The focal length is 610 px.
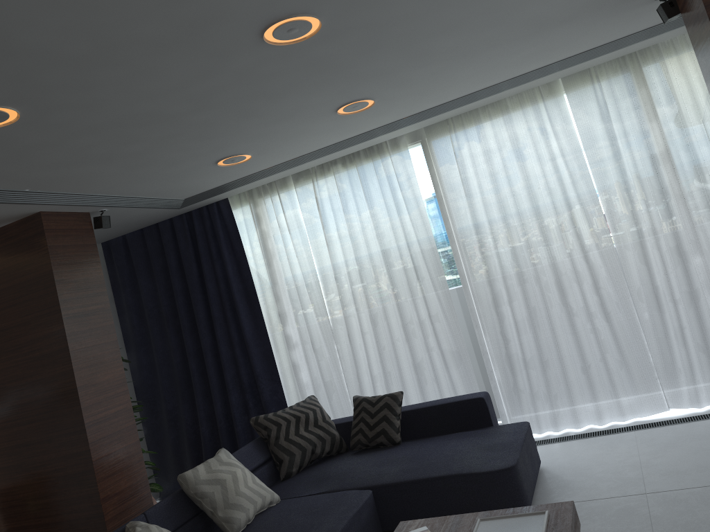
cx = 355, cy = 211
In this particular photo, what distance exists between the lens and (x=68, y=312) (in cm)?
431

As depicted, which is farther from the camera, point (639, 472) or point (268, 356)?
point (268, 356)

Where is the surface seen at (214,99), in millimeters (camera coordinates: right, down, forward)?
(-712, -569, 3107)

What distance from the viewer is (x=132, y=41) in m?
2.29

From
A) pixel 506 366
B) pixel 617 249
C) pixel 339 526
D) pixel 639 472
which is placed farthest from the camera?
pixel 506 366

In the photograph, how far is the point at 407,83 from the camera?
12.2 feet

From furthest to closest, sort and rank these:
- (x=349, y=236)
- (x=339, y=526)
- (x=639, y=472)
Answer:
(x=349, y=236) → (x=639, y=472) → (x=339, y=526)

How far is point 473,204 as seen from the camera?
15.8 feet

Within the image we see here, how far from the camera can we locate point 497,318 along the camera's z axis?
15.6 ft

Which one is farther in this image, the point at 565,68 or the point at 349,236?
the point at 349,236

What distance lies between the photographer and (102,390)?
438cm

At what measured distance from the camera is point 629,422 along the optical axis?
4423 millimetres

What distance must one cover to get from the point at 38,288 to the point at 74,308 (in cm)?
28

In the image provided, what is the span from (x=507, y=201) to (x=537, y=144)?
487mm

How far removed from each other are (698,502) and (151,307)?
474 cm

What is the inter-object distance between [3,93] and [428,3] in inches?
70.2

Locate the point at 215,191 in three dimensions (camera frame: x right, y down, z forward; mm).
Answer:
(-1188, -170, 5235)

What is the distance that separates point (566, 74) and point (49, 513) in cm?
484

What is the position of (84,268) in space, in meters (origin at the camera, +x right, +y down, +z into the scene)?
(-2.01, 0.42, 4.55)

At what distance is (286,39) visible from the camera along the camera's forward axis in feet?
8.60

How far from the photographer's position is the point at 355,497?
351 cm

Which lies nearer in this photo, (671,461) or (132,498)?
(671,461)

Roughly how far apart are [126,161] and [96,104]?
101 centimetres
